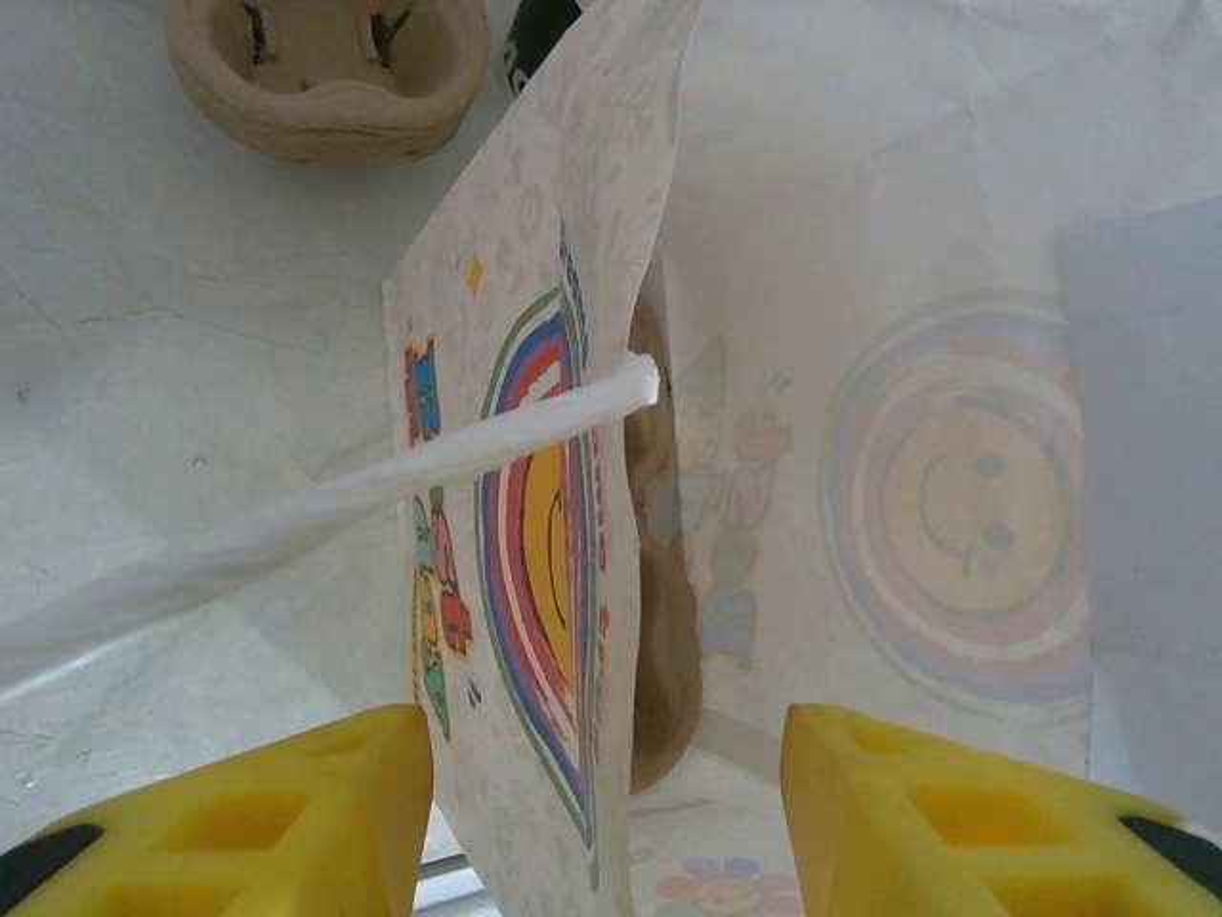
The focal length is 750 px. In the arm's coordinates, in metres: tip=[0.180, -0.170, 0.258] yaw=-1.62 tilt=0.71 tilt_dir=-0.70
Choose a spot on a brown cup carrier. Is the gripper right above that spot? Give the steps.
Brown cup carrier: pixel (270, 56)
Spot straight below the gripper: (328, 596)
Error right in the picture ~ -0.031 m
Error up in the picture ~ 0.203 m
Picture right, in the arm's axes = (cos(yaw), sin(yaw)) = (cos(-1.62), sin(-1.62)) = (-0.049, -0.999)
Picture up, in the arm's axes = (-sin(yaw), cos(yaw)) = (0.999, -0.049)
Move = error right * picture right + error up * picture up = -0.031 * (-0.049, -0.999) + 0.203 * (0.999, -0.049) = (0.204, 0.021) m
New position = tip + move = (0.180, -0.170) + (0.204, 0.021) = (0.384, -0.149) m
Distance to move = sqrt(0.204**2 + 0.021**2) = 0.205 m
Lined up (within 0.02 m)? 0.205 >= 0.02, so no
